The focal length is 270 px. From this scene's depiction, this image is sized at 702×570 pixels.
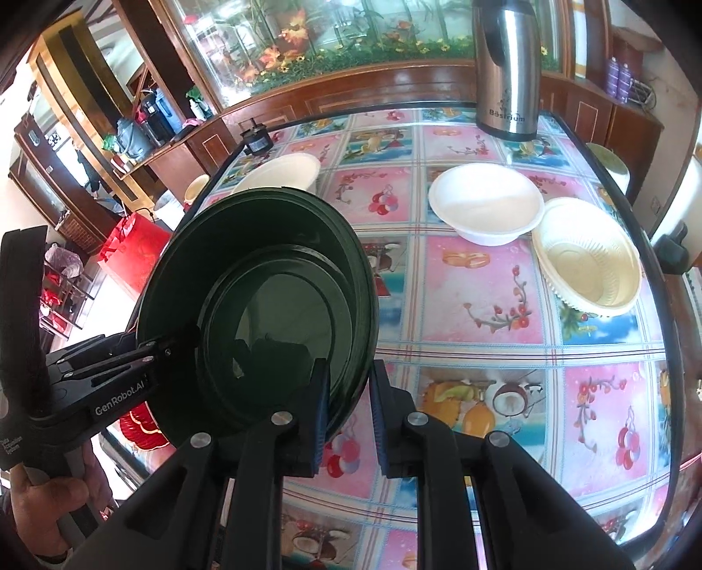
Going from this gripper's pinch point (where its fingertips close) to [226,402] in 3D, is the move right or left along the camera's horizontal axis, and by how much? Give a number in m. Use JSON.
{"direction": "left", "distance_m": 0.091}

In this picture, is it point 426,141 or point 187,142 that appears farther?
point 187,142

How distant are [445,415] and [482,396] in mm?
36

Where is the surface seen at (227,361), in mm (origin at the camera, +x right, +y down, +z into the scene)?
(-92, 49, 187)

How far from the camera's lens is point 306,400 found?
89mm

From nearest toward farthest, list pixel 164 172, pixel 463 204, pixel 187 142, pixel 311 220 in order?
1. pixel 311 220
2. pixel 463 204
3. pixel 187 142
4. pixel 164 172

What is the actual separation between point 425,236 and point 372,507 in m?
0.280

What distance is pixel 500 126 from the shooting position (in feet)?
1.132

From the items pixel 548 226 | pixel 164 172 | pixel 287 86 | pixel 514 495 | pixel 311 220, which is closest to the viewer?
pixel 514 495

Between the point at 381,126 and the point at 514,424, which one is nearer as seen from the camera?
the point at 514,424

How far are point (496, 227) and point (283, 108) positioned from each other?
1274mm

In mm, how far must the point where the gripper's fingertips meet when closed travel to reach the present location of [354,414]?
111

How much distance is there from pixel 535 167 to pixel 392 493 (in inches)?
18.31

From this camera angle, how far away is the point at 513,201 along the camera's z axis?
265 mm

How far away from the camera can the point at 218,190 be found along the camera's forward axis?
50.3cm

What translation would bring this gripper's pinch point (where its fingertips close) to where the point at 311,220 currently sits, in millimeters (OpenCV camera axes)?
(-23, -83, 29)

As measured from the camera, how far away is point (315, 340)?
0.568 ft

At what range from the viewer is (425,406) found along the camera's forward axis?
20.7 centimetres

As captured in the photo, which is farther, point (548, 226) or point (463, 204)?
point (463, 204)

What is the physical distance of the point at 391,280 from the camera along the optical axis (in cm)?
27.8

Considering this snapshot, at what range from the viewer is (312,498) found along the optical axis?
0.183 meters

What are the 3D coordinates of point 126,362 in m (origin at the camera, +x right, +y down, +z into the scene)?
(-0.126, 0.038, 0.112)

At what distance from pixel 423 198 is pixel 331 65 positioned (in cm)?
108.5

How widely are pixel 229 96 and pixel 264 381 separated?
153.6cm

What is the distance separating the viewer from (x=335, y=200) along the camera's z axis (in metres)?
0.368

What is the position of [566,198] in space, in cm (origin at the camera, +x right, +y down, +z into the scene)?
(24.1, -10.9, 21.1)

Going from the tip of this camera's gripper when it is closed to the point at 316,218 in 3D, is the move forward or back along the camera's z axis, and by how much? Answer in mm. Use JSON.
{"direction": "forward", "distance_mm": 22}
